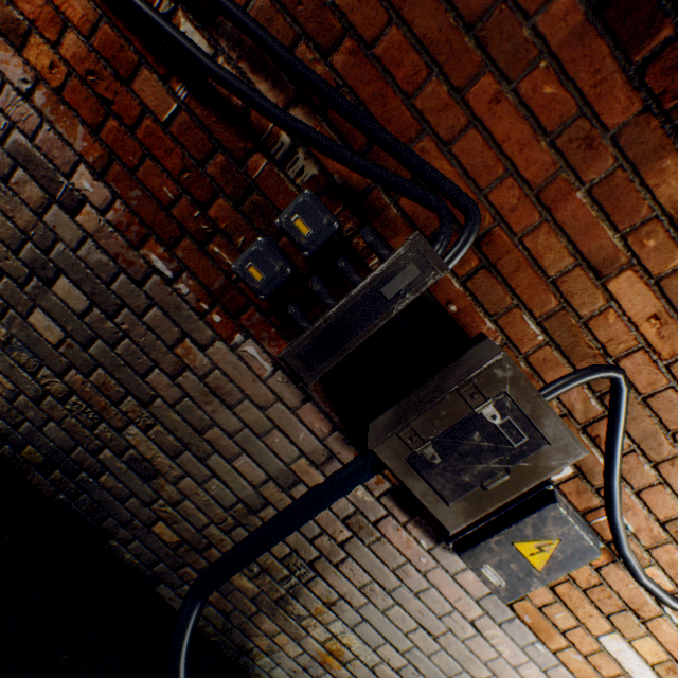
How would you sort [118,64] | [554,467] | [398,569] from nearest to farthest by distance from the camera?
[554,467], [118,64], [398,569]

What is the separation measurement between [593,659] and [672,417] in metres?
1.15

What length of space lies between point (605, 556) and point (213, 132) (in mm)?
1983

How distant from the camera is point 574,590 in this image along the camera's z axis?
51.8 inches

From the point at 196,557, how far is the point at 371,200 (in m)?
1.67

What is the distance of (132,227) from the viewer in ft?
3.78

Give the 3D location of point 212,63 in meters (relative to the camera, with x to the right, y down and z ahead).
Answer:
(-0.33, -0.72, 0.89)

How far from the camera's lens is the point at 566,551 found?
108 centimetres

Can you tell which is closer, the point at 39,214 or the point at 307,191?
the point at 307,191

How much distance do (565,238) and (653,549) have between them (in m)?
1.17

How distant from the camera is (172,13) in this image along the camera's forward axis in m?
0.94

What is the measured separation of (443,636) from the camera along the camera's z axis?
58.3 inches

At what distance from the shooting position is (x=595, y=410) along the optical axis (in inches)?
42.4

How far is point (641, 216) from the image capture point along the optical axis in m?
0.86

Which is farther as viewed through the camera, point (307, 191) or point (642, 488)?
point (642, 488)

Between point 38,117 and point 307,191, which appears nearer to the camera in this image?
point 307,191

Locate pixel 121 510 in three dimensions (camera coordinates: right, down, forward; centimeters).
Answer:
(-97, 76, 151)

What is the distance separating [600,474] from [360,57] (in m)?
1.47

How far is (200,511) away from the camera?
4.79 ft

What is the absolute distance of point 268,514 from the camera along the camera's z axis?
1420 mm

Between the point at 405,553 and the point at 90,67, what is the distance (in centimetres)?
201

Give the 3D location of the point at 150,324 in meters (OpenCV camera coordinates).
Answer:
(-0.69, -0.05, 1.25)

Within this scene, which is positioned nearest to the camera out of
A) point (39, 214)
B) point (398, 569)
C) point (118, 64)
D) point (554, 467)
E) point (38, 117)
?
point (554, 467)
